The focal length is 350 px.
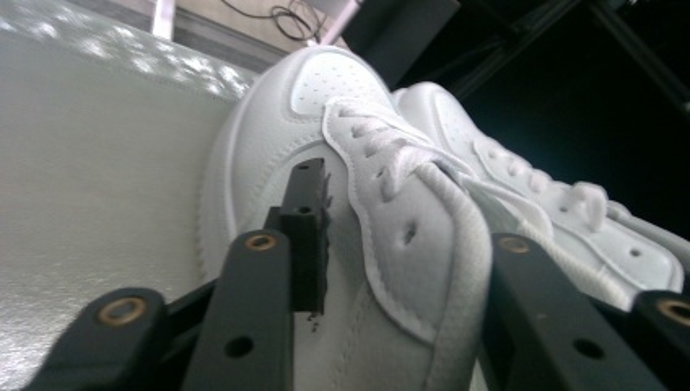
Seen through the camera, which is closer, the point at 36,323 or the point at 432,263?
the point at 432,263

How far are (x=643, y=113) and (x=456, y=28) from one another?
712 mm

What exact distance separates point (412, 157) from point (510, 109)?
1291mm

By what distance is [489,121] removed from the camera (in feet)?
4.15

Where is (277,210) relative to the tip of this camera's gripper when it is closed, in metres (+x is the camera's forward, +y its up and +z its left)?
(-0.028, 0.004, 0.026)

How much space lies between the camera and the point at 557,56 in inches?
43.27

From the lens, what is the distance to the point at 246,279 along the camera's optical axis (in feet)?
0.21

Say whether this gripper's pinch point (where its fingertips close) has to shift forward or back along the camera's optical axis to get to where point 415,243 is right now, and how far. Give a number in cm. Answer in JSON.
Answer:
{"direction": "back", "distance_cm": 3.9}

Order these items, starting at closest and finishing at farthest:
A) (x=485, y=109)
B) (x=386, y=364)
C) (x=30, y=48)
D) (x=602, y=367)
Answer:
1. (x=602, y=367)
2. (x=386, y=364)
3. (x=30, y=48)
4. (x=485, y=109)

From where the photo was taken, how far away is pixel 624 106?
993 millimetres

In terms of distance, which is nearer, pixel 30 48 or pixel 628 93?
pixel 30 48

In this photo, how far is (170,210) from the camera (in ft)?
0.47

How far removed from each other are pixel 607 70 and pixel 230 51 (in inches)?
54.97

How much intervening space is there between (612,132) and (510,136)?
291mm

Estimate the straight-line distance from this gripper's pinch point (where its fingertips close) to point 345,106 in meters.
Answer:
0.04

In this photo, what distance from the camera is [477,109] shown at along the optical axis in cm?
128.4

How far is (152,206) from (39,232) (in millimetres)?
35

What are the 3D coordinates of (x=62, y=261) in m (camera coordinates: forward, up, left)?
(0.115, -0.021, 0.093)

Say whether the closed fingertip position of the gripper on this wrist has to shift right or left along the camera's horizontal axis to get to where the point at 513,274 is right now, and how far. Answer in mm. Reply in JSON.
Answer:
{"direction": "right", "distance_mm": 22}

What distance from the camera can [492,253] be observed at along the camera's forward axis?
0.236 feet

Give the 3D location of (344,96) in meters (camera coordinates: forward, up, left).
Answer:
(0.141, 0.039, 0.000)

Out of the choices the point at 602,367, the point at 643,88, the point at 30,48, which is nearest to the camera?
the point at 602,367

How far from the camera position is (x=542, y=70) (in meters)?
1.14

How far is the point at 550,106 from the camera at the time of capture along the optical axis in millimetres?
1132

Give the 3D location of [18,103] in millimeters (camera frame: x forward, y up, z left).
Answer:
(132, 35, 123)

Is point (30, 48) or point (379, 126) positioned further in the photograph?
point (30, 48)

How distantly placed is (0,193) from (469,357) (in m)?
0.15
